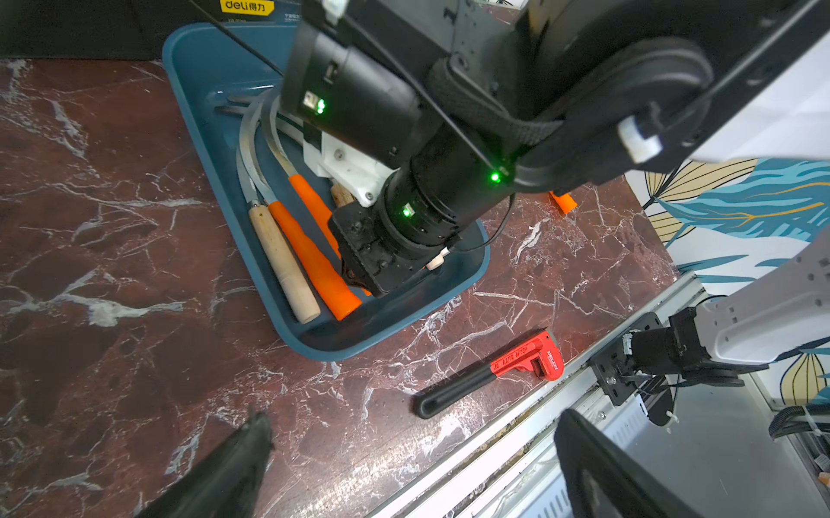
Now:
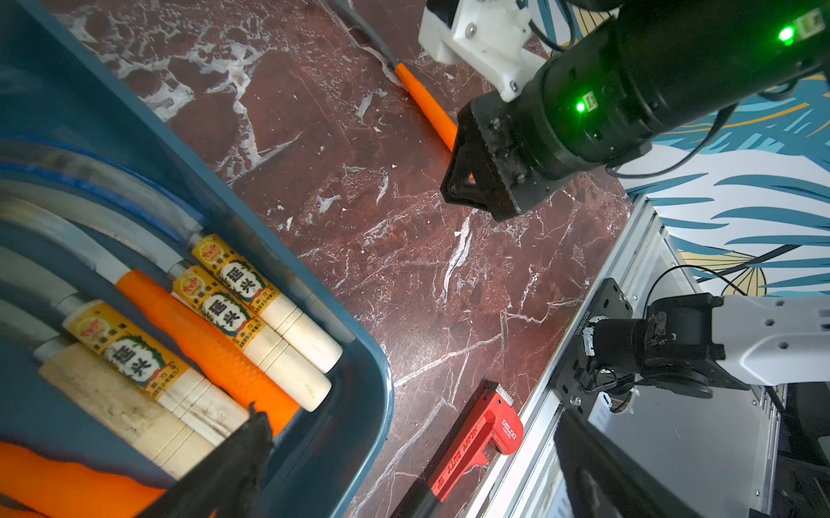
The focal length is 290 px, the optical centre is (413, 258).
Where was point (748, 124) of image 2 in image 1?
[776, 215]
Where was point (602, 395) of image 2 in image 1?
[637, 397]
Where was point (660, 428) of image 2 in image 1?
[701, 468]
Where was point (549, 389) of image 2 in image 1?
[588, 364]
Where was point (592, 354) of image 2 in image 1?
[629, 353]
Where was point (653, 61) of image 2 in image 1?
moved
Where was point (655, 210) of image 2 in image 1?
[703, 286]
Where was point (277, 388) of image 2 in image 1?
hidden
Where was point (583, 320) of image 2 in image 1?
[624, 331]
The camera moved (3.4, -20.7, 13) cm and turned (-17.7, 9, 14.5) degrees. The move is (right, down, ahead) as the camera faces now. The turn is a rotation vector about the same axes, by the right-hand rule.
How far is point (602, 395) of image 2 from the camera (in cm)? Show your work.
Match in image 1: (637, 397)
Lens distortion: small
Without the rotation = (637, 397) rotated by (17.7, -9, -14.5) degrees = (574, 247)
Parallax in y = 247 - 395 = -148 px
Pixels from centre = 247 - 258 = -11 px
Depth = (focal length * move down - pixels from centre * move ahead) / parallax = (290 * (-20.7) - (-11) * 13) / (-148) = (-6003 - (-143)) / (-148) = -5860 / (-148) = 39.6 cm
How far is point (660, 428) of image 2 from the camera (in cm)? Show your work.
Match in image 1: (701, 468)
Lens distortion: small, but non-square pixels can throw off triangulation
Estimated depth ≈ 44.1 cm
